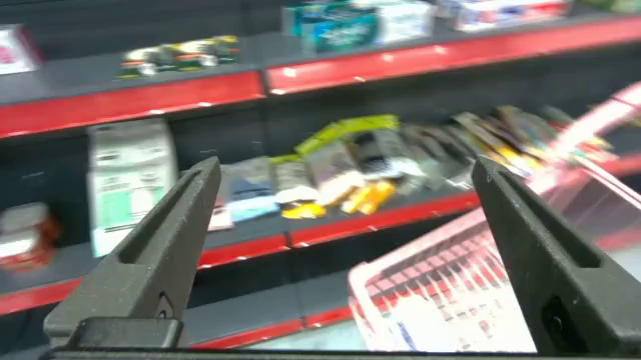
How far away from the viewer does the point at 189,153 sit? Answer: It's about 94.8 cm away.
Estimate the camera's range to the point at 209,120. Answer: Around 89.9 cm.
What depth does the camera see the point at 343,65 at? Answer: Estimated at 52.6 cm.
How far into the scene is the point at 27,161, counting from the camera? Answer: About 83.1 cm from the camera.
